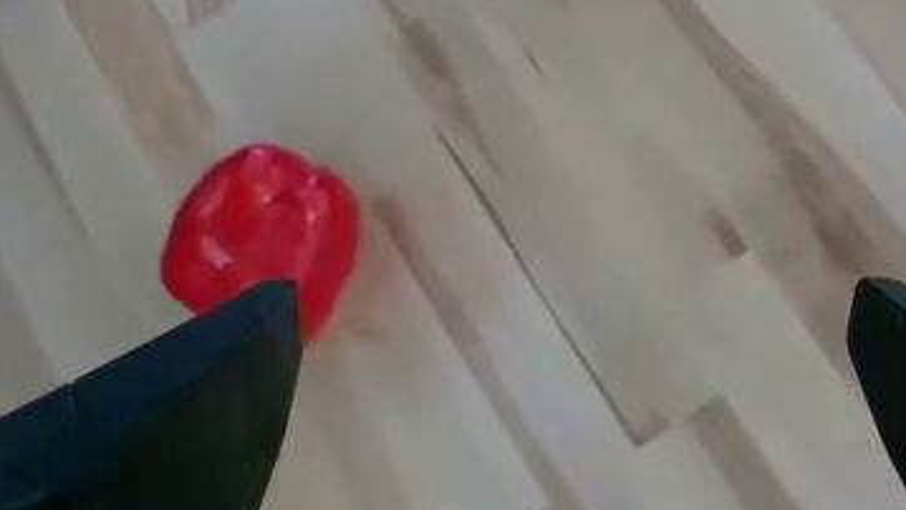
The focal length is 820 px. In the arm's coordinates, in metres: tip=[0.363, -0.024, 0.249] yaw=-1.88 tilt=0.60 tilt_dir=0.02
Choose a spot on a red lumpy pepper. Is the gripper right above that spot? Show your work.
Red lumpy pepper: pixel (266, 218)
Spot straight below the gripper: (668, 348)
Offset right in the image ≈ -0.152 m
Offset up in the image ≈ 0.050 m
Image right, in the arm's axes = (cos(yaw), sin(yaw)) = (cos(-1.88), sin(-1.88)) = (-0.304, -0.953)
Image up, in the arm's axes = (-sin(yaw), cos(yaw)) = (0.953, -0.304)
Move = offset right × image right + offset up × image up = -0.152 × (-0.304, -0.953) + 0.050 × (0.953, -0.304) = (0.094, 0.130) m
Goal = tip + move = (0.363, -0.024) + (0.094, 0.130) = (0.457, 0.106) m
Distance to move = √(0.094² + 0.130²) = 0.160 m
Lined up (within 0.02 m)? 0.160 ≥ 0.02, so no
